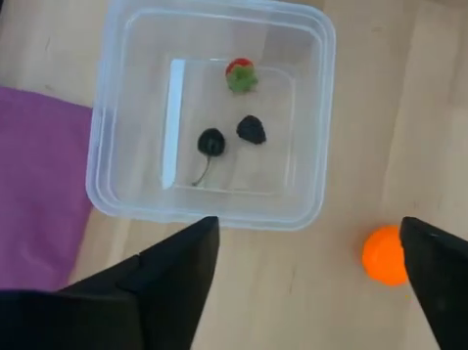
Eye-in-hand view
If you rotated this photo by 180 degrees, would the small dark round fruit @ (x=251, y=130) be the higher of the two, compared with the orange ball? no
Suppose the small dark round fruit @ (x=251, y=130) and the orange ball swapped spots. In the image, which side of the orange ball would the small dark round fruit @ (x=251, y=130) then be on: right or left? right
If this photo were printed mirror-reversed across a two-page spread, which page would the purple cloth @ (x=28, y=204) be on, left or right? right
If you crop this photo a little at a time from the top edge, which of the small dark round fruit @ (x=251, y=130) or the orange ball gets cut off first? the small dark round fruit
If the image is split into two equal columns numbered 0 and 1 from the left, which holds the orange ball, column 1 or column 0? column 1
